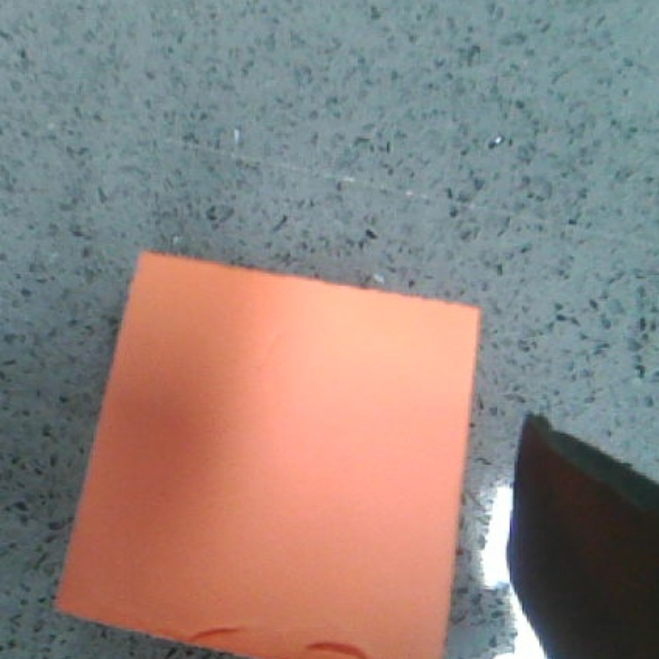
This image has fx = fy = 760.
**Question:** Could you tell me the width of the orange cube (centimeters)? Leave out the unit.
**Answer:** 5.9

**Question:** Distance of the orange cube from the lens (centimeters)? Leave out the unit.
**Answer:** 12.1

